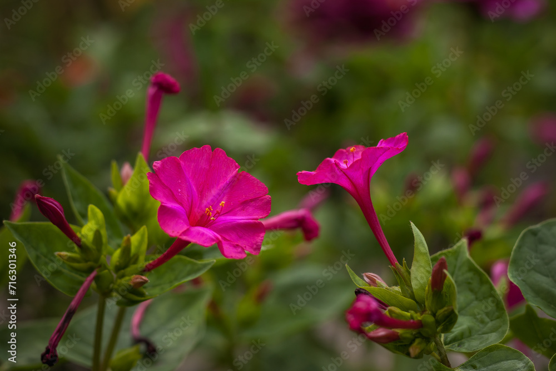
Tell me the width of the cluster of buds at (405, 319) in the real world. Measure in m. 0.024 m
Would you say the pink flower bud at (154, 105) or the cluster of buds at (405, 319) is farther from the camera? the pink flower bud
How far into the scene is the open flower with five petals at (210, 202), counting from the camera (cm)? 17.4 cm
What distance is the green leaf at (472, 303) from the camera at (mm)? 171 mm
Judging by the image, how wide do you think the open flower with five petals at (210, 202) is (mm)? 31 mm
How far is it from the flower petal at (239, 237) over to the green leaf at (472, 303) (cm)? 5.7 cm
